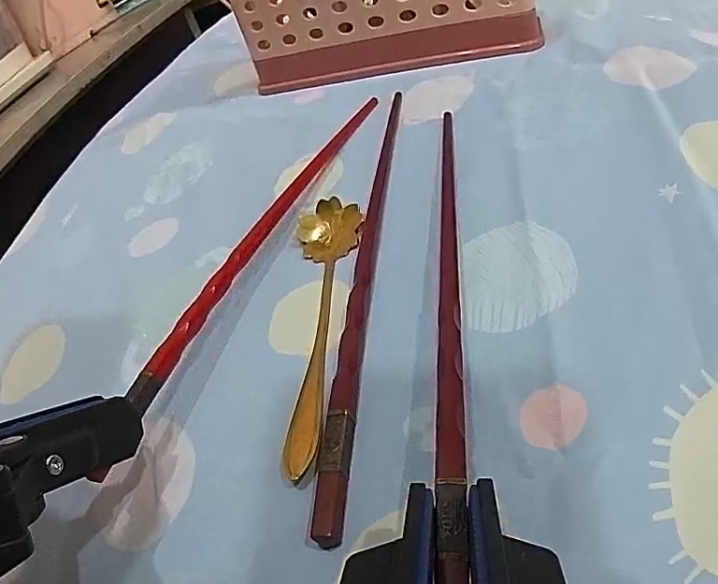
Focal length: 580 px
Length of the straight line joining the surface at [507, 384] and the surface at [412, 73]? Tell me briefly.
Estimated: 223 mm.
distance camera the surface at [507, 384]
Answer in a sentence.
I'd say 159 mm.
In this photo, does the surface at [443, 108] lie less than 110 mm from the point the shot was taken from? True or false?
False.
